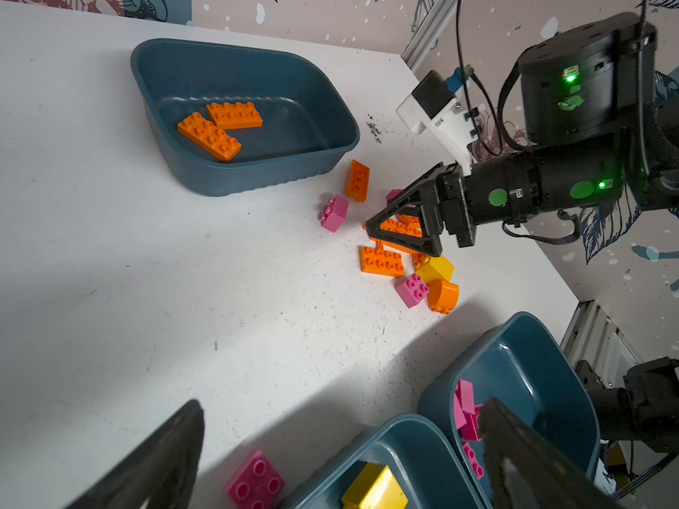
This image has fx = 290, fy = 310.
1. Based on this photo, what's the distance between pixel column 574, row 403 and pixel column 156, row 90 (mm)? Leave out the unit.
633
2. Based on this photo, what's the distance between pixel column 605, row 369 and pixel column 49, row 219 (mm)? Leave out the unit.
846
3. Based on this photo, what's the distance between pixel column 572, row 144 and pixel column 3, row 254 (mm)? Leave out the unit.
447
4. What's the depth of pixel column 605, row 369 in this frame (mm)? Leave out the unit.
548
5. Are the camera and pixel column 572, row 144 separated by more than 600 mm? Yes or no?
no
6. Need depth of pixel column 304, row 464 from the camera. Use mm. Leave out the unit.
252
